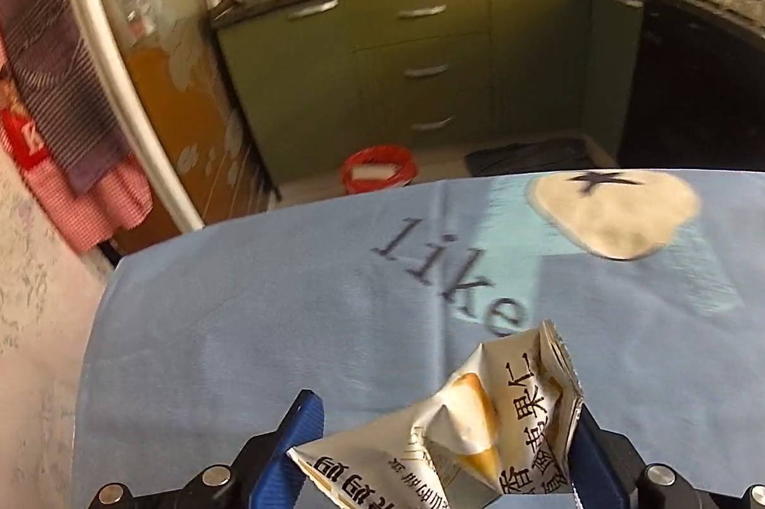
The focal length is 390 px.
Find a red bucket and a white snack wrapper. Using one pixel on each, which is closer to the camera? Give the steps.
Red bucket: pixel (377, 155), depth ≈ 125.5 cm
White snack wrapper: pixel (412, 473), depth ≈ 7.5 cm
Depths: 7.5 < 125.5
Closer: white snack wrapper
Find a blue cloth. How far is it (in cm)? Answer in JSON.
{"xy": [709, 347], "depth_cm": 16.8}
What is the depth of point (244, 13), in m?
0.835
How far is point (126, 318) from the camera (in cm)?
19.5
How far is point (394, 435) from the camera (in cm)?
8.1
